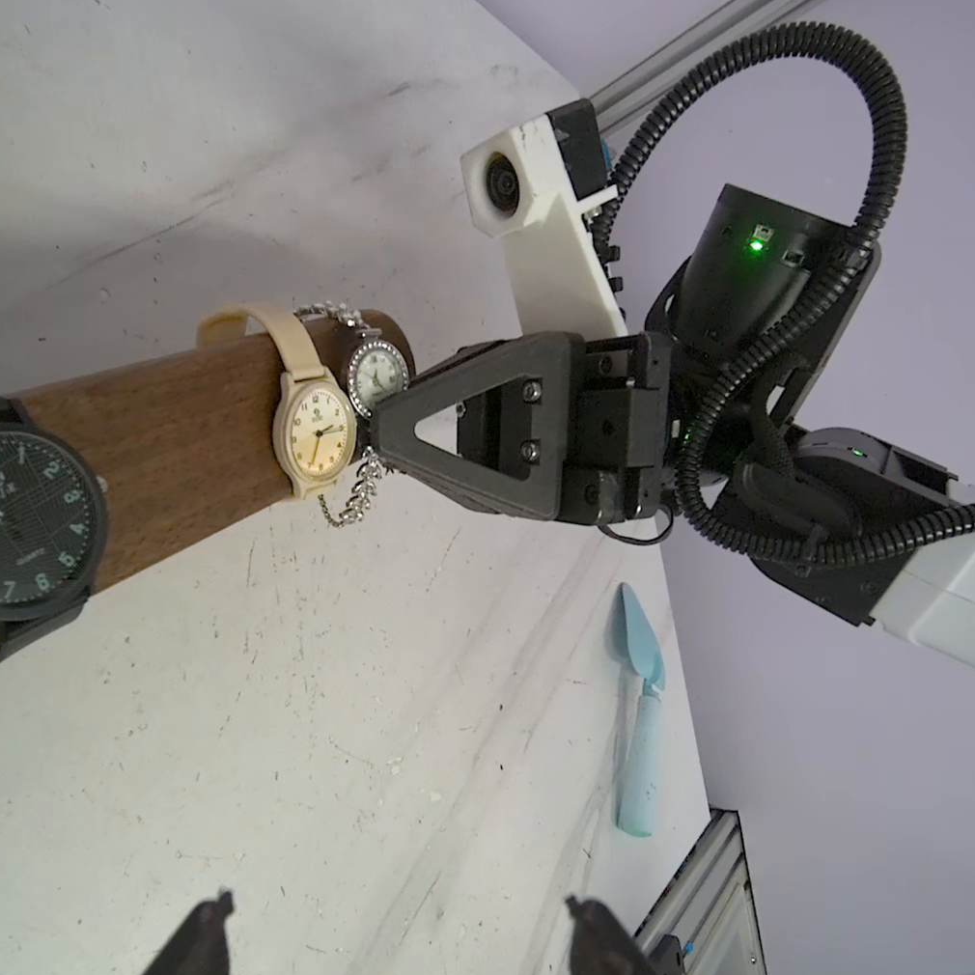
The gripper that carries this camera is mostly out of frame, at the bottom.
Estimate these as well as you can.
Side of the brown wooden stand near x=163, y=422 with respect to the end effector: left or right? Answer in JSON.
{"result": "left"}

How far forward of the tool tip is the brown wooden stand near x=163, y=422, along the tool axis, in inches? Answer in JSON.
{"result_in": 4}

